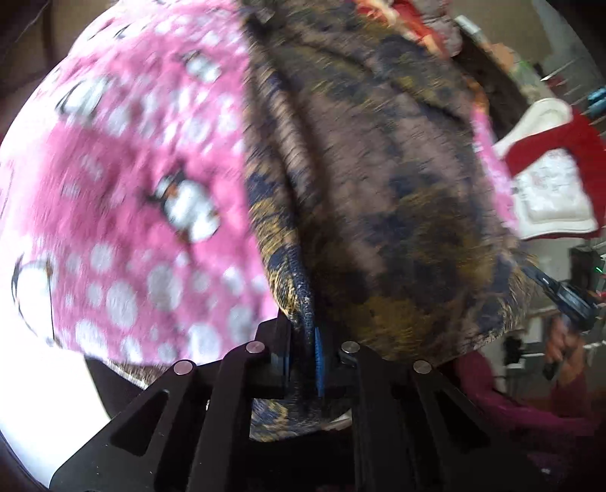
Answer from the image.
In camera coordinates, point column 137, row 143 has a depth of 12 cm.
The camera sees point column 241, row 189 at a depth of 14 cm.
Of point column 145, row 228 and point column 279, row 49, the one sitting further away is point column 279, row 49.
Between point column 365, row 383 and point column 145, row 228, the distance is 13 cm.
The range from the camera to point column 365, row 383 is 6 cm.
